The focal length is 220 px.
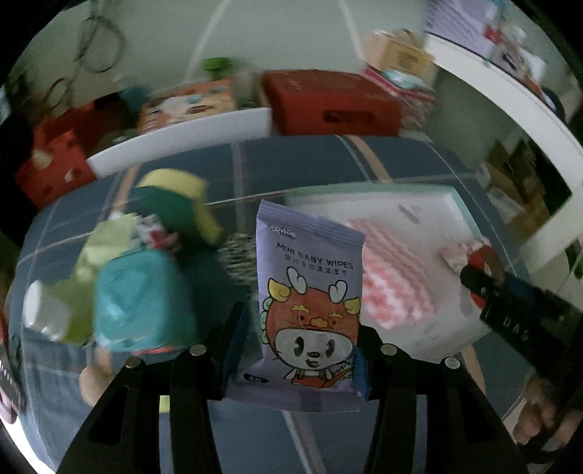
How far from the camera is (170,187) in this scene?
0.560 ft

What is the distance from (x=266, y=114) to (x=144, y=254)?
1.169 feet

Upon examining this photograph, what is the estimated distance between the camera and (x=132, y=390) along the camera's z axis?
0.051 meters

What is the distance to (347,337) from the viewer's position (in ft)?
0.287

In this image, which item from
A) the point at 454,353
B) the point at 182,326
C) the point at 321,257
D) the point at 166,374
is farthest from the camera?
the point at 454,353

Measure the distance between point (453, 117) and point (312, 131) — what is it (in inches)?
38.44

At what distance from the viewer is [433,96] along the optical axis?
508mm

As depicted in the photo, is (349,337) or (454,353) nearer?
(349,337)

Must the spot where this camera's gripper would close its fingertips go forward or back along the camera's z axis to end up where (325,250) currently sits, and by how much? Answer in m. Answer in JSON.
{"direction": "back", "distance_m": 0.031}

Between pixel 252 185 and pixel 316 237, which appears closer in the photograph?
pixel 316 237

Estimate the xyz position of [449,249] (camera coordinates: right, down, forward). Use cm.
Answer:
(21.5, -0.1, 24.8)

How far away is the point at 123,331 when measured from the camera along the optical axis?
4.86 inches

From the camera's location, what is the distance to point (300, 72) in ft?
1.679

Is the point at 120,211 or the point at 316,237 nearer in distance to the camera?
the point at 316,237

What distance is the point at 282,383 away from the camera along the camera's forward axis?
0.081m

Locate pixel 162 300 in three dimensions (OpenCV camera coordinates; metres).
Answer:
(-0.092, 0.036, 0.140)

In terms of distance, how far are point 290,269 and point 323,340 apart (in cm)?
3.3

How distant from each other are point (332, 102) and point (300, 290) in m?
0.506

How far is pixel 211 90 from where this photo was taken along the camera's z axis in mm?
412

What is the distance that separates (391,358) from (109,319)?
0.612 feet

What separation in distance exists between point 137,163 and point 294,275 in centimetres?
45.8

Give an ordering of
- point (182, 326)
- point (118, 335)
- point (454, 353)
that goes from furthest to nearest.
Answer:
1. point (454, 353)
2. point (182, 326)
3. point (118, 335)

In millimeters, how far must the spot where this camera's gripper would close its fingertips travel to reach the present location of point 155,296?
98

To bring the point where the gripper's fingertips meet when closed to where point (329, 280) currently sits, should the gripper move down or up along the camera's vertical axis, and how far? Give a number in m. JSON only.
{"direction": "up", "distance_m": 0.022}

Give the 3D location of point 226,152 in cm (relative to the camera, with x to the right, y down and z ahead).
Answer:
(-10.9, -16.7, 34.9)

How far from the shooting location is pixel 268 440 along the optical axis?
0.507 ft

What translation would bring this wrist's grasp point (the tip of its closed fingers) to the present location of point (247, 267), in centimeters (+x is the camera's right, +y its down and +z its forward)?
(-4.1, -1.8, 8.4)
